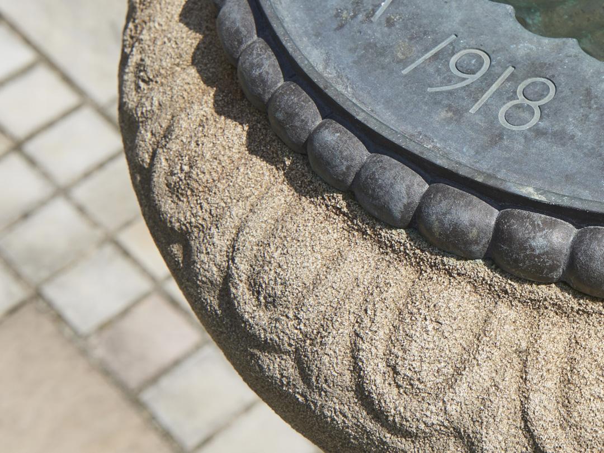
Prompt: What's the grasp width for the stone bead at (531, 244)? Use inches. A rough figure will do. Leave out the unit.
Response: 2

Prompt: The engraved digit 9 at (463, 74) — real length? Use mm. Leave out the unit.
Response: 46

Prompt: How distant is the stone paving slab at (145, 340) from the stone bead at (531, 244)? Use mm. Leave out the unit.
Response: 708

